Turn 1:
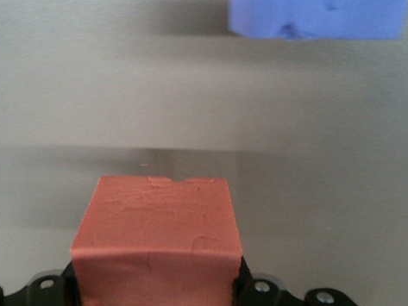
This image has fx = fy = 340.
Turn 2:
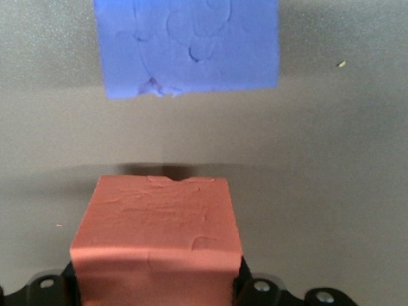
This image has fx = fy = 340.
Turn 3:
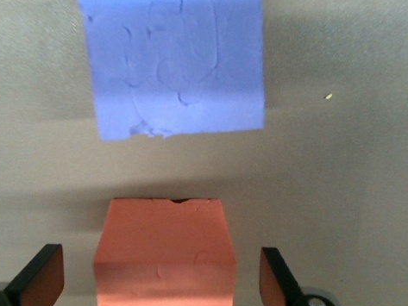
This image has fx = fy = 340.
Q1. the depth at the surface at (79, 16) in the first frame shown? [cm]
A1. 18.1 cm

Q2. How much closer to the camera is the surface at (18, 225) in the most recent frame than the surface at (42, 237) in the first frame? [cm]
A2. 4.7 cm

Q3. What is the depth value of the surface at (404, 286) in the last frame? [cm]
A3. 23.1 cm

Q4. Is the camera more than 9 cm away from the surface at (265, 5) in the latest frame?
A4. yes

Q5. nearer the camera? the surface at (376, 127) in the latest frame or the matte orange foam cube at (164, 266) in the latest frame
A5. the matte orange foam cube at (164, 266) in the latest frame

